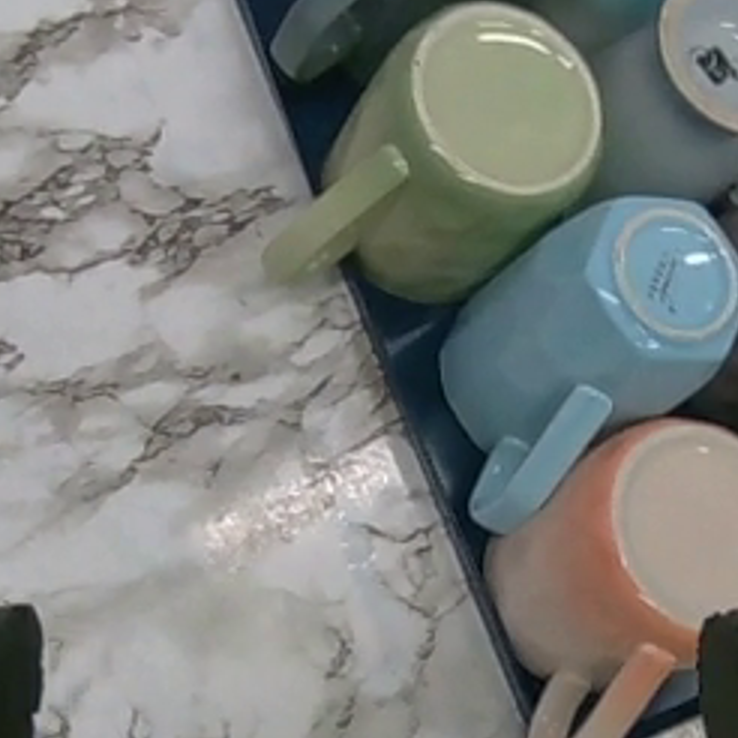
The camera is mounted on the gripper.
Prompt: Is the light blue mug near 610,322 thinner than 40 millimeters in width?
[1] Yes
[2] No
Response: 2

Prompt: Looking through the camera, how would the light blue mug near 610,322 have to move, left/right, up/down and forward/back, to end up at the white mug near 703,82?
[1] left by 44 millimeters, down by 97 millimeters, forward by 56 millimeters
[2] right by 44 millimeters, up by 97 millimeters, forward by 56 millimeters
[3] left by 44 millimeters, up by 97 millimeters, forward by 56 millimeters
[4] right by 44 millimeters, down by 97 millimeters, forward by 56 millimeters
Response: 2

